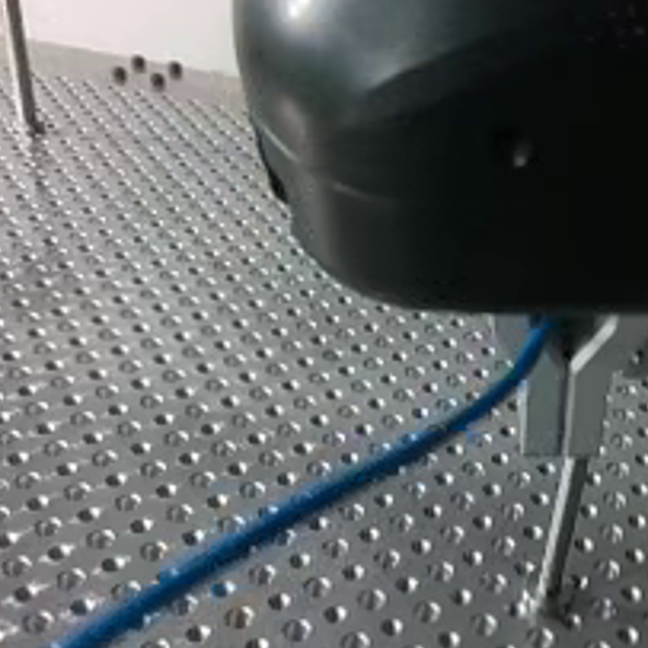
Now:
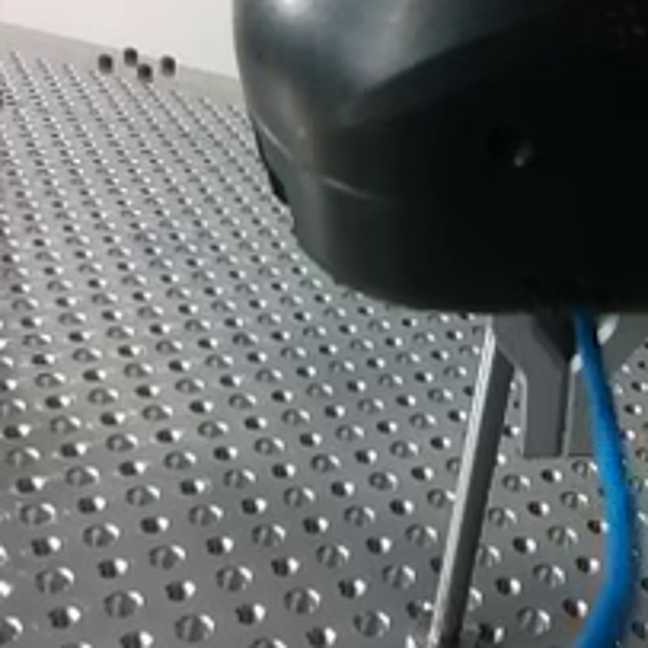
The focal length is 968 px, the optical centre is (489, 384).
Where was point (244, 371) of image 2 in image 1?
[340, 385]
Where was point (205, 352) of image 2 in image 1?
[305, 371]
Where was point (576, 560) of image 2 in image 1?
[628, 518]
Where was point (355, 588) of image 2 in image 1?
[473, 558]
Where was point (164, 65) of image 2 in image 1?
[172, 71]
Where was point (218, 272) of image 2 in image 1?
[291, 293]
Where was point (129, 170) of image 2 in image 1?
[182, 195]
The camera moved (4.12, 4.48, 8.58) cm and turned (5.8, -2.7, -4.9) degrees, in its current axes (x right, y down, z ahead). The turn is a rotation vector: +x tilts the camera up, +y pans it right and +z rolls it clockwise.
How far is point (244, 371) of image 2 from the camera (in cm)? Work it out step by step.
Match in image 1: (340, 385)
Lens distortion: small
Corrected for the turn = (340, 385) rotated by (-5.8, 2.7, 4.9) degrees = (382, 472)
Disparity in x = 382 - 244 = 138 px
Pixels from centre = 382 - 489 = -107 px
Depth = (focal length · move right - pixels from centre · move ahead) / disparity = (968 · 4.12 - (-107) · 8.58) / 138 = (3988.16 - (-918.06)) / 138 = 4906.22 / 138 = 35.6 cm
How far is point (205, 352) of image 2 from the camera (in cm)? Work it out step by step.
Match in image 1: (305, 371)
Lens distortion: small
Corrected for the turn = (305, 371) rotated by (-5.8, 2.7, 4.9) degrees = (349, 455)
Disparity in x = 349 - 205 = 144 px
Pixels from centre = 349 - 489 = -140 px
Depth = (focal length · move right - pixels from centre · move ahead) / disparity = (968 · 4.12 - (-140) · 8.58) / 144 = (3988.16 - (-1201.2)) / 144 = 5189.36 / 144 = 36.0 cm
